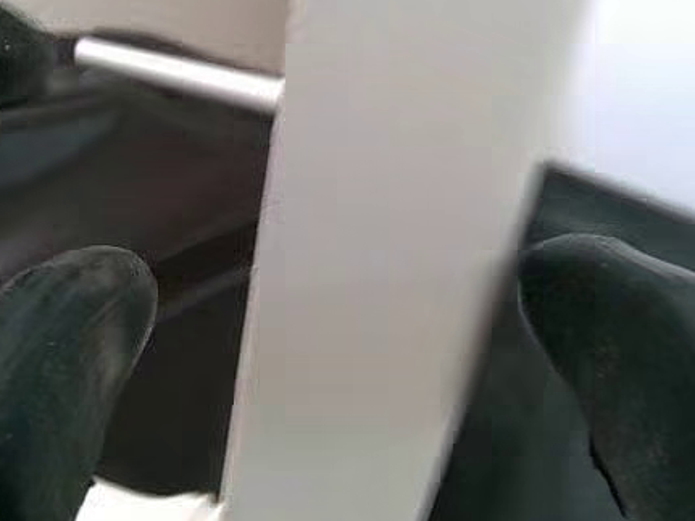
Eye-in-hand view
Operator: Quick one: depth of the surface at 16,295?
Robot: 7.2 cm
Operator: Quick one: depth of the surface at 105,295?
Robot: 7.9 cm
Operator: Quick one: depth of the surface at 47,276?
Robot: 7.7 cm
Operator: Quick one: depth of the surface at 694,444?
Robot: 7.0 cm
